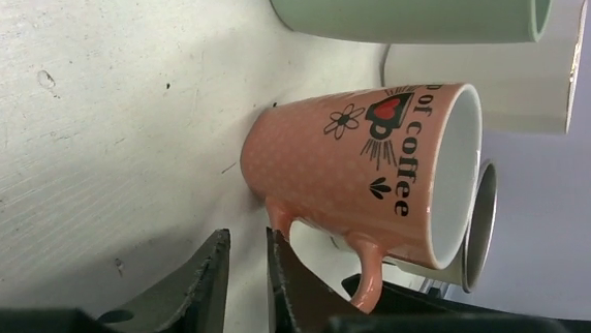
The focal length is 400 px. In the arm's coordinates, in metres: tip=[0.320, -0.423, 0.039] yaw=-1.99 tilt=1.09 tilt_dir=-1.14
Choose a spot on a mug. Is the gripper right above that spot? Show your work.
Mug: at (371, 167)
Where the gripper would land: (191, 245)
Error right in the picture ≈ 0.019 m
Error up in the picture ≈ 0.034 m
Picture right, in the arm's axes = (cos(yaw), sin(yaw)) = (cos(-1.99), sin(-1.99)) = (-0.407, -0.913)
Picture up, in the arm's axes = (-sin(yaw), cos(yaw)) = (0.913, -0.407)
Move = error right × picture right + error up × picture up = 0.019 × (-0.407, -0.913) + 0.034 × (0.913, -0.407) = (0.023, -0.031) m
Target = tip + move = (0.320, -0.423) + (0.023, -0.031) = (0.343, -0.454) m
Length of the move = √(0.023² + (-0.031)²) = 0.039 m
Lined up (within 0.02 m)? 0.039 ≥ 0.02, so no
